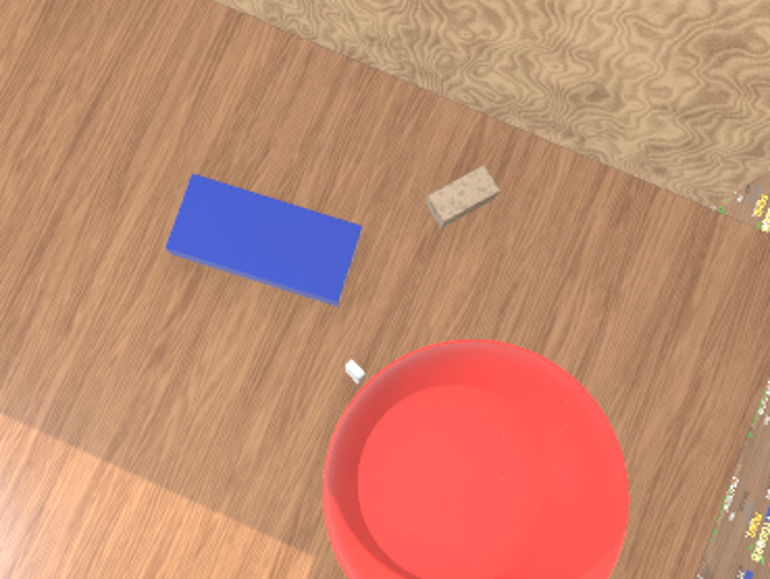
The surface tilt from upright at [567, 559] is 20°.
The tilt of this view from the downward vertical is 12°.
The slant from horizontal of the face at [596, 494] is 76°.
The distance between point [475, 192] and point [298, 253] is 0.17 metres.
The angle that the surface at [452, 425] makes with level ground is 0°.
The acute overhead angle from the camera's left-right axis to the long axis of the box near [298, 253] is 17°.
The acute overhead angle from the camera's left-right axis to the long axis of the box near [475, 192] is 30°.
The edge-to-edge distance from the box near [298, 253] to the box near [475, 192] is 0.07 metres.
